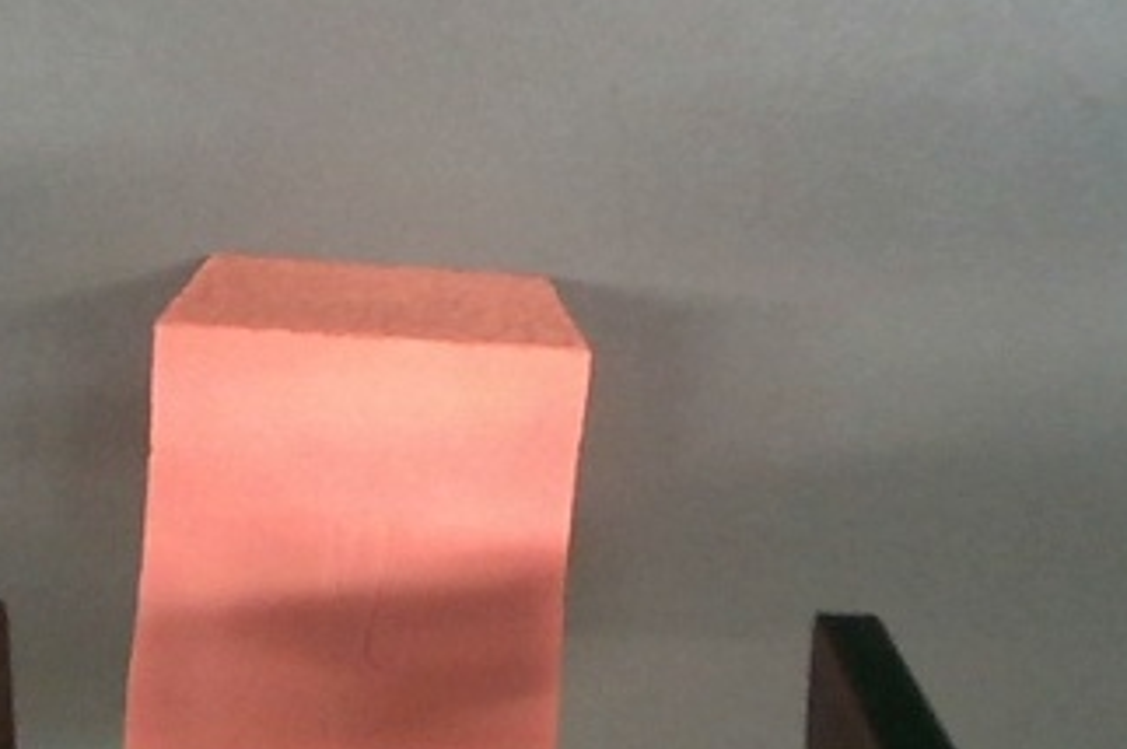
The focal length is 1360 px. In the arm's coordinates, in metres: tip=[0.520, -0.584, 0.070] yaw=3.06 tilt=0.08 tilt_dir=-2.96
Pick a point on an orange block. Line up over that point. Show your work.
Orange block: at (365, 425)
Going straight down, the gripper lands at: (410, 634)
Offset right in the picture ~ -0.004 m
Offset up in the picture ~ 0.029 m
Picture right, in the arm's axes = (cos(yaw), sin(yaw)) = (cos(3.06), sin(3.06)) = (-0.997, 0.082)
Picture up, in the arm's axes = (-sin(yaw), cos(yaw)) = (-0.082, -0.997)
Move = offset right * picture right + offset up * picture up = -0.004 * (-0.997, 0.082) + 0.029 * (-0.082, -0.997) = (0.002, -0.029) m
New position = tip + move = (0.520, -0.584) + (0.002, -0.029) = (0.522, -0.613) m
Length of the move = sqrt(0.002**2 + (-0.029)**2) = 0.029 m
Lined up already (within 0.02 m)? 0.029 >= 0.02, so no
